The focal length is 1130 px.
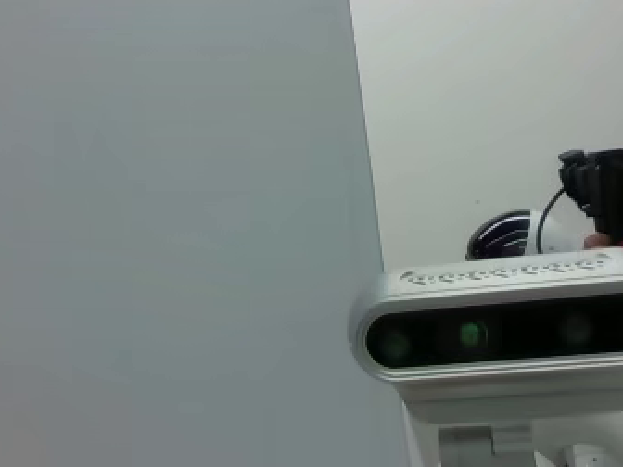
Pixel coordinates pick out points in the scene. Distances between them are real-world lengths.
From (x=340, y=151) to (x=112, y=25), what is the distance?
194mm

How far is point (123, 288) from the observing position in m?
0.787

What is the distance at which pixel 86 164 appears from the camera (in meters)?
0.804

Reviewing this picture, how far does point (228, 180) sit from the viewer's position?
79.5cm

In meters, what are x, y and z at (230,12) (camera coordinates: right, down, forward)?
(-0.058, -0.161, 0.816)

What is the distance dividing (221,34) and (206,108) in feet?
0.185

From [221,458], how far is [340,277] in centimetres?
14.7

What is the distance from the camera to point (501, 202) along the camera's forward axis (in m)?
3.011

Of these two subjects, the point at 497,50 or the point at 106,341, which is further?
the point at 497,50

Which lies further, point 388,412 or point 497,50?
point 497,50

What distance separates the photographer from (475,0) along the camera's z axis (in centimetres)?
316.3

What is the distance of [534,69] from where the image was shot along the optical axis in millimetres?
3105

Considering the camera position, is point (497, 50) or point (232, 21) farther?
point (497, 50)

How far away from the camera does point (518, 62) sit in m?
3.112

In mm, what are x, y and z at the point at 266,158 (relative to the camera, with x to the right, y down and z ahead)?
(-32, -53, 796)

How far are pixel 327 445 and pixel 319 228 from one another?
147mm

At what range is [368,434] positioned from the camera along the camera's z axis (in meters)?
0.760

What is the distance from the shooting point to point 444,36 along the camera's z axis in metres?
3.137

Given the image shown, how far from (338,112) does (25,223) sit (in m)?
0.238

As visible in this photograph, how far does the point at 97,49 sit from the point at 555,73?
2444mm

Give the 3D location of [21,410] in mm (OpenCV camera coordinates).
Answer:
(-201, 123, 778)
